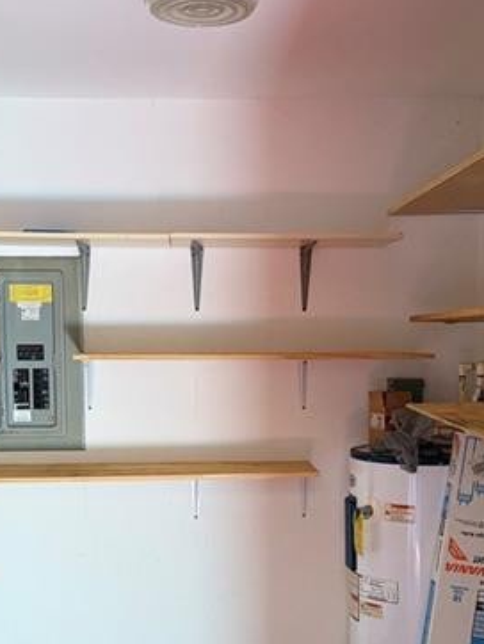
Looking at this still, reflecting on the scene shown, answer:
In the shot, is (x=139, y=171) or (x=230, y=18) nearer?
(x=230, y=18)

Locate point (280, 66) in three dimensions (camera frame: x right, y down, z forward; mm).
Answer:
(121, -833, 2777)

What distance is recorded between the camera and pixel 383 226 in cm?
317

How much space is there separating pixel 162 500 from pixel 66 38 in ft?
5.42

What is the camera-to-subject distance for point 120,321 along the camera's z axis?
3.06 m

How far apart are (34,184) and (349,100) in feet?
4.04

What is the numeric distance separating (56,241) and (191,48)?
0.78 metres

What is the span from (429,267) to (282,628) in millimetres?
1530

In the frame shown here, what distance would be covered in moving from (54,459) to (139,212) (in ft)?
3.29

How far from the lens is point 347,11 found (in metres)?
2.32

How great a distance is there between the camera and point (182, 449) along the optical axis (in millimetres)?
3065

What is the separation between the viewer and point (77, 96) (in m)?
3.07

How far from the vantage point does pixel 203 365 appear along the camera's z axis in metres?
3.07

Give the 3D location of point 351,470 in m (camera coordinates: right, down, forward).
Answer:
(0.40, 0.55, 2.89)

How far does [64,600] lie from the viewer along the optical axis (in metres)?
3.00

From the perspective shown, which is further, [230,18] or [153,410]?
[153,410]

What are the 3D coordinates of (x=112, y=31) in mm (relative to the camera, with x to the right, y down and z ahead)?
(-381, -839, 2437)

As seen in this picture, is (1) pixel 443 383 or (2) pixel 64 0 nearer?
(2) pixel 64 0

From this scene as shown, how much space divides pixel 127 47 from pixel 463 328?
161 cm

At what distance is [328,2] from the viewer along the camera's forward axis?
7.40 ft

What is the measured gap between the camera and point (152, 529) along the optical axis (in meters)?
3.04
